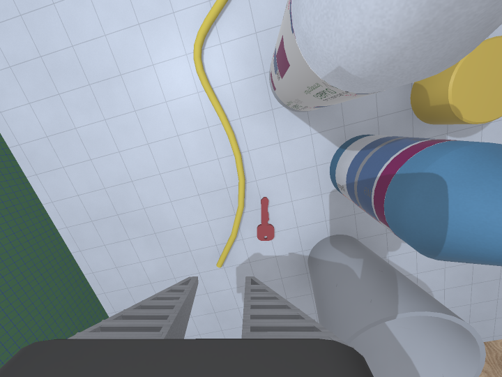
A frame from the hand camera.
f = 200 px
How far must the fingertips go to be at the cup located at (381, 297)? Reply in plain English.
Distance from the fingertips to the cup located at (381, 297): 9.9 centimeters.

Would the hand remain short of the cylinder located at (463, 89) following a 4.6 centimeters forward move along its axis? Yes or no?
yes

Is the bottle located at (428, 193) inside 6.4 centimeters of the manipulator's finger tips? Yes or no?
no

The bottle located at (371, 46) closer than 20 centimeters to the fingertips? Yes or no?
yes

